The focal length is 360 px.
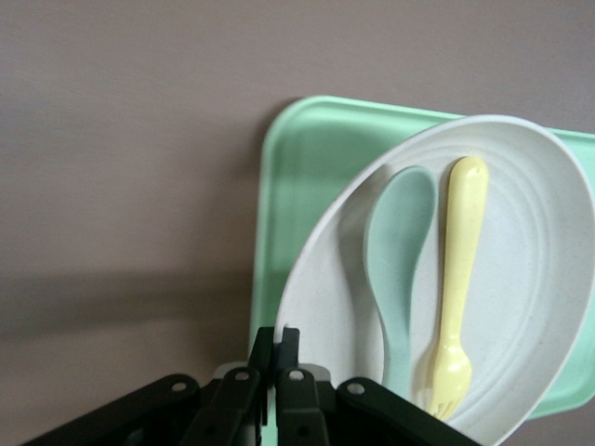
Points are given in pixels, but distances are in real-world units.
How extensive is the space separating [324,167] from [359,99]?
1.79 inches

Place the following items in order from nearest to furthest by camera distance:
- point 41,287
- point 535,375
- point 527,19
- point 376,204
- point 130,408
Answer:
point 130,408
point 376,204
point 41,287
point 535,375
point 527,19

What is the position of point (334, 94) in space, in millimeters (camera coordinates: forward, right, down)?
(209, 20, -77)

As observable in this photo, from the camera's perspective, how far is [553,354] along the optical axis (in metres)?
0.216

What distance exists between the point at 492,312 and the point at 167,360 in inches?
7.75

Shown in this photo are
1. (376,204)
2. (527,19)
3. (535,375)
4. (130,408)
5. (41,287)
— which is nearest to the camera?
(130,408)

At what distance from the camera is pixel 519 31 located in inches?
9.50

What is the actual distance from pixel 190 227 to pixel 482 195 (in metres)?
0.154

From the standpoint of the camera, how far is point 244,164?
201mm

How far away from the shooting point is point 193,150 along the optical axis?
191mm

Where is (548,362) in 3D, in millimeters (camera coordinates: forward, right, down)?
(216, 151, 82)

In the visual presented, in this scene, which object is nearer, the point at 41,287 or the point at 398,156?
the point at 398,156

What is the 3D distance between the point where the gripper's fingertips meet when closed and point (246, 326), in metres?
0.067

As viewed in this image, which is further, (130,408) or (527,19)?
(527,19)

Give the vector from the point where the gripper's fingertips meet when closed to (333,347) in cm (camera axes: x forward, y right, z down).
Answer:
(1.4, 2.7, -0.2)

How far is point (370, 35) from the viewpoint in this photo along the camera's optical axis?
0.680 feet

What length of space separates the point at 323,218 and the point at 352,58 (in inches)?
4.60

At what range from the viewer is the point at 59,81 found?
163 mm

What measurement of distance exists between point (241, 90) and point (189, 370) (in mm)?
168

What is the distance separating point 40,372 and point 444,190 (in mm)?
233

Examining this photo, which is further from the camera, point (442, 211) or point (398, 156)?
point (442, 211)

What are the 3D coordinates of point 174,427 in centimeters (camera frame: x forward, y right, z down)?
(10.7, -3.8, 6.0)

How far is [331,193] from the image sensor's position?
221mm

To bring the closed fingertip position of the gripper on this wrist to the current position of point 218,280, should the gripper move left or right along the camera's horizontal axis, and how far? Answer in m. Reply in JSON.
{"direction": "left", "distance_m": 0.038}

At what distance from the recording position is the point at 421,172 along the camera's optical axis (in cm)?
15.5

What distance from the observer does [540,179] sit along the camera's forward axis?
0.184 meters

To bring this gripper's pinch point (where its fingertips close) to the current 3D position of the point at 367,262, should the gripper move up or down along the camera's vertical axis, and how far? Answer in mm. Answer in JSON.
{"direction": "up", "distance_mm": 46}
